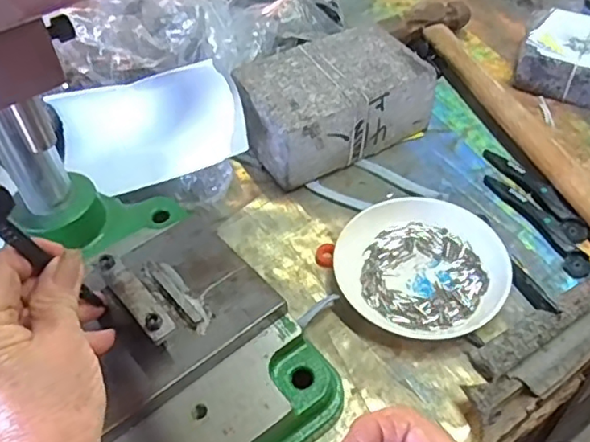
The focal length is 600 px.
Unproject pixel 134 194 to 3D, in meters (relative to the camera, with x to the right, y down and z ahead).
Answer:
(-0.123, -0.020, 0.465)

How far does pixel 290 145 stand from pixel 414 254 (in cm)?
12.2

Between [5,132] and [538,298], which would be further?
[538,298]

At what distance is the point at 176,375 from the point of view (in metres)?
0.334

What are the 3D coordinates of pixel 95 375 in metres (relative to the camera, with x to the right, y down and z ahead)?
(-0.089, 0.069, 0.272)

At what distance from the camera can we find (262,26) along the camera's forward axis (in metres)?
0.522

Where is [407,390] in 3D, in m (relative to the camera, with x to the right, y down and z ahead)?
(0.070, 0.105, 0.369)

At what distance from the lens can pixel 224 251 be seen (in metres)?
0.387

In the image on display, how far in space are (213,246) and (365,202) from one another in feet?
0.470

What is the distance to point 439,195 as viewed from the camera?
1.530 ft

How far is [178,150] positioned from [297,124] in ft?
0.306

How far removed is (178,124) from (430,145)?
21.4 cm

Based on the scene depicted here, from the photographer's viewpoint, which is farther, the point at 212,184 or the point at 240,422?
the point at 212,184

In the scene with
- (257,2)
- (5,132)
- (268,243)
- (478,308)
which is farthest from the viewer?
(257,2)

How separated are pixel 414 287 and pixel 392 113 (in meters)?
0.154

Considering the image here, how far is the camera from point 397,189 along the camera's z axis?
1.587 ft

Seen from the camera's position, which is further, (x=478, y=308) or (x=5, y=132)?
(x=478, y=308)

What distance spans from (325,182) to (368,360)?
0.545ft

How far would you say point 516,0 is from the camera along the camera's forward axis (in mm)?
664

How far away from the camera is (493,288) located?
1.334ft

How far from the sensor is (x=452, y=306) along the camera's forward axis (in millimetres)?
406

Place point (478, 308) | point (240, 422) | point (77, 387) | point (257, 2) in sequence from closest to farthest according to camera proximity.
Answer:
1. point (77, 387)
2. point (240, 422)
3. point (478, 308)
4. point (257, 2)

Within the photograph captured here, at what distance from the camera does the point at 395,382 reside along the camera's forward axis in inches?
14.72
